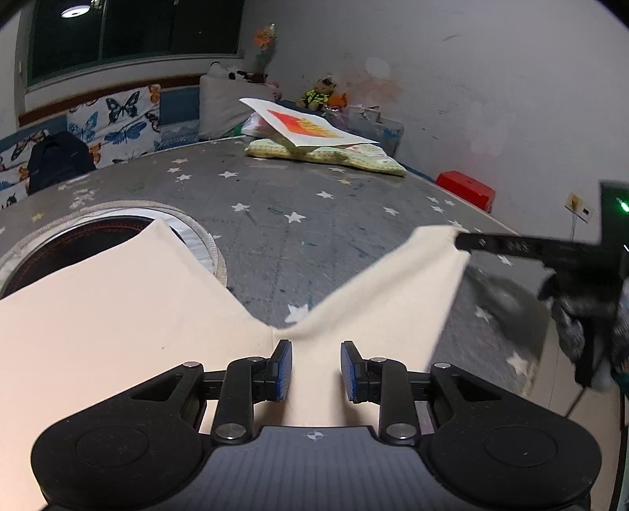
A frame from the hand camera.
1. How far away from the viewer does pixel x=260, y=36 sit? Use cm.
roughly 164.2 centimeters
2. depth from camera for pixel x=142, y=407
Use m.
roughly 0.061 meters
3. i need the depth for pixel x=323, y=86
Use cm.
roughly 174.1 centimeters
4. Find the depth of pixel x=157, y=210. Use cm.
roughly 32.6 centimeters
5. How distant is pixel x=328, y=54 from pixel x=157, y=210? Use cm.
roughly 202.5 centimeters
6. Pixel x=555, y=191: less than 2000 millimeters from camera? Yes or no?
yes
